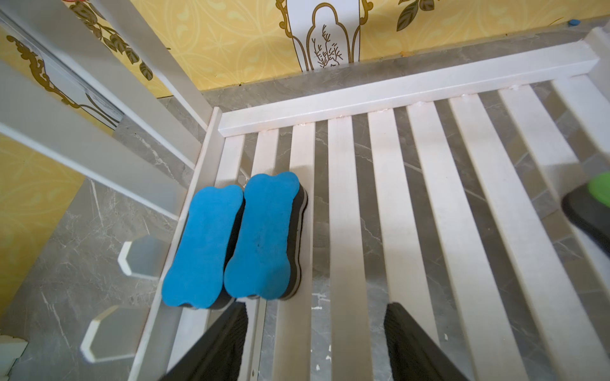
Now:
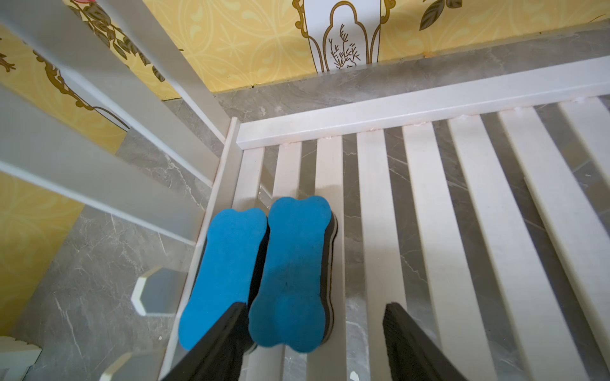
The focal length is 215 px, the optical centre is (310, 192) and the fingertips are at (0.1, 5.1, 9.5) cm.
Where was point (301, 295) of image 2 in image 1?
[270, 253]
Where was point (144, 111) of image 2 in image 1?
[133, 100]
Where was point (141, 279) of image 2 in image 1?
[126, 243]
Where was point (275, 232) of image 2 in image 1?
[250, 203]
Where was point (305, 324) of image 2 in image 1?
[272, 276]
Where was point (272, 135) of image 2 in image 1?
[251, 123]
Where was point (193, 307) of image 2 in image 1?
[175, 269]
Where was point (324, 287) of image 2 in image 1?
[291, 248]
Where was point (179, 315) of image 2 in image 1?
[163, 278]
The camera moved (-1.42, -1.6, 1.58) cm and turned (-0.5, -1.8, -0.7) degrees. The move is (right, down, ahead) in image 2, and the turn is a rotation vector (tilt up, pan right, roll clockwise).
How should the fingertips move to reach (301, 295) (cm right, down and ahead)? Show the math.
In image 1: (270, 253)
Lens distortion: small
Without the rotation = (270, 253) rotated by (0.5, 1.8, 0.7) degrees = (276, 250)
Disparity in y = 250 - 295 = -45 px
Pixels from centre = 250 - 192 = 58 px
Depth = (focal length * move down - pixels from centre * move ahead) / disparity = (215 * (-1.6) - 58 * 1.58) / (-45) = (-344 - 91.64) / (-45) = -435.64 / (-45) = 9.7 cm
Right of the camera ≈ -0.4 cm
Down from the camera ≈ 4.3 cm
Offset = (right, down, depth) - fingertips = (-0.4, 4.3, 9.7) - (0.1, 5.1, 9.5) = (-0.5, -0.8, 0.2) cm
Between the fingers? yes
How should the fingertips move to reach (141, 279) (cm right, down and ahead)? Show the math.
In image 1: (126, 243)
Lens distortion: small
Without the rotation = (126, 243) rotated by (0.5, 1.8, 0.7) degrees = (137, 238)
Disparity in y = 238 - 279 = -41 px
Pixels from centre = 238 - 192 = 46 px
Depth = (focal length * move down - pixels from centre * move ahead) / disparity = (215 * (-1.6) - 46 * 1.58) / (-41) = (-344 - 72.68) / (-41) = -416.68 / (-41) = 10.2 cm
Right of the camera ≈ -8.1 cm
Down from the camera ≈ 3.9 cm
Offset = (right, down, depth) - fingertips = (-8.1, 3.9, 10.2) - (0.1, 5.1, 9.5) = (-8.2, -1.2, 0.7) cm
Between the fingers? no
